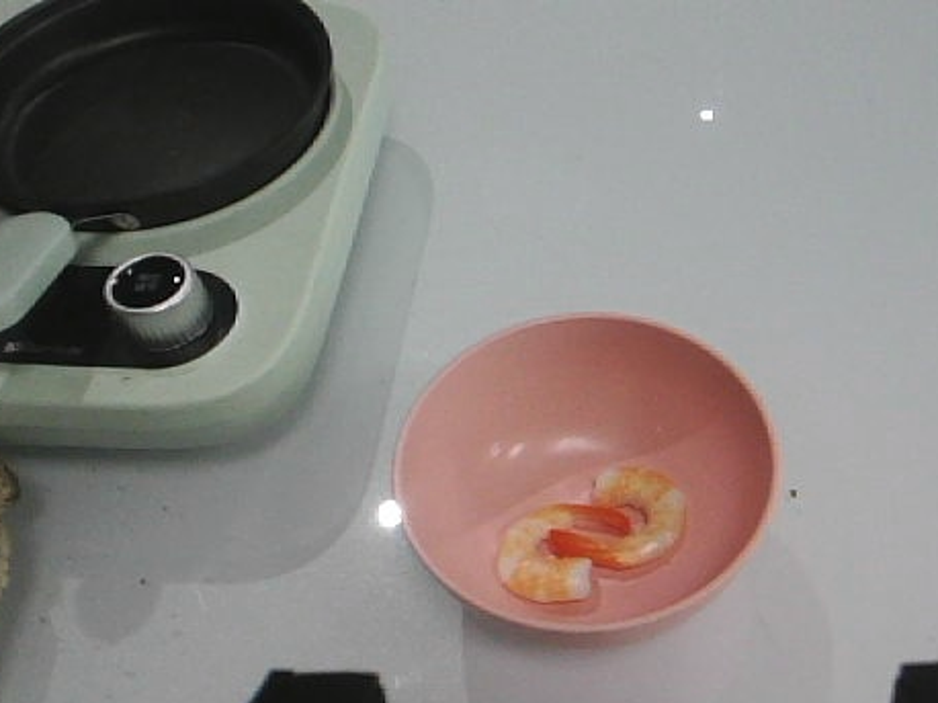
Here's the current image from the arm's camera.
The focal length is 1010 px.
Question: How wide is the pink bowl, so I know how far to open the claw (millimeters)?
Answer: About 134 mm.

